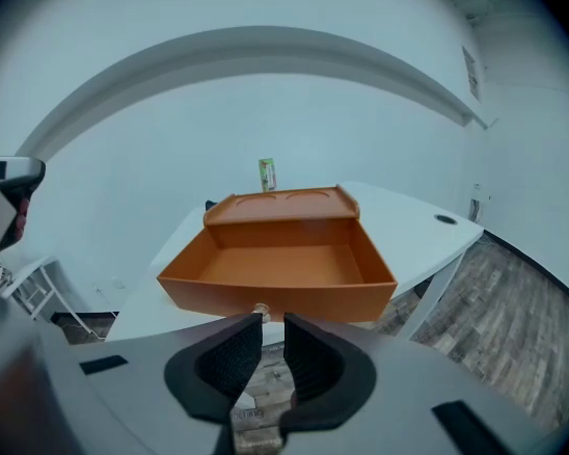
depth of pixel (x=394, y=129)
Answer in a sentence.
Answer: The z-distance from the camera to pixel (x=394, y=129) is 836 mm.
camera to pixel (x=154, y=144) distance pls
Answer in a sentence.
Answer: From where the picture was taken, pixel (x=154, y=144) is about 562 mm away.
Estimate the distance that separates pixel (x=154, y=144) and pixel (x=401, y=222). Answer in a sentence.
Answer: A straight line from pixel (x=154, y=144) to pixel (x=401, y=222) would be 993 mm long.
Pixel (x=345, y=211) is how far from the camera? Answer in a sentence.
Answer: The distance from the camera to pixel (x=345, y=211) is 225 mm.
